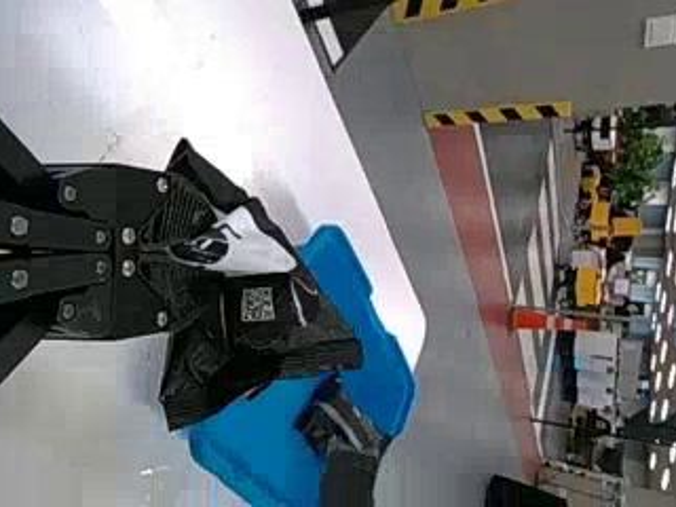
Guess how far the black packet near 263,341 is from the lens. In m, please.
I'd estimate 0.280 meters.
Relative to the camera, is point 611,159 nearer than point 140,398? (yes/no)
no
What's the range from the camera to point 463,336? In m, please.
Estimated at 3.597 meters.
